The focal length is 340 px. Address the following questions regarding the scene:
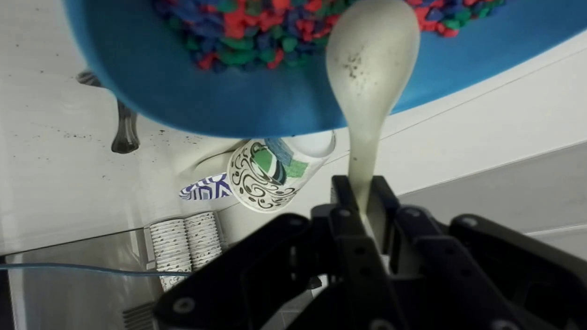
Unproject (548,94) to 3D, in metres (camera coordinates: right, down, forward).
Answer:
(0.332, -0.092, 0.445)

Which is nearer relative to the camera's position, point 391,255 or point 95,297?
point 391,255

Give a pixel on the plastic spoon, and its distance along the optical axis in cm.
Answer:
[367,99], 13.6 cm

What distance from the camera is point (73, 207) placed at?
0.506 m

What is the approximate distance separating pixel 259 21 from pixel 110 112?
17.2 cm

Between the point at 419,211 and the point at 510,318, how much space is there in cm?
6.1

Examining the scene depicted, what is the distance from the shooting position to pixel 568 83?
430 mm

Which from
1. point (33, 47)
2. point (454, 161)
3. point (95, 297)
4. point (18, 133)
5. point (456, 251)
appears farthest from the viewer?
point (95, 297)

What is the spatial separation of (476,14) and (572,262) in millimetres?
107

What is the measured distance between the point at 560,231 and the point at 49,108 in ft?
1.897

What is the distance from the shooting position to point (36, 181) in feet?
1.129

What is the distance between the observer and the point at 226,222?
1.018 metres

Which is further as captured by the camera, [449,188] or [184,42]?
[449,188]

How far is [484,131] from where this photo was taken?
0.504m

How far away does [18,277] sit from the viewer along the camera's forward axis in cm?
76.5

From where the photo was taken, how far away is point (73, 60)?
0.176m

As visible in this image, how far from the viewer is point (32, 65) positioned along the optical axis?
17.2cm

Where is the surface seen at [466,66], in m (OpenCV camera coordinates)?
(0.083, -0.048, 0.165)

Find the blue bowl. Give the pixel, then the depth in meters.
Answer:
(273, 101), 0.164 meters
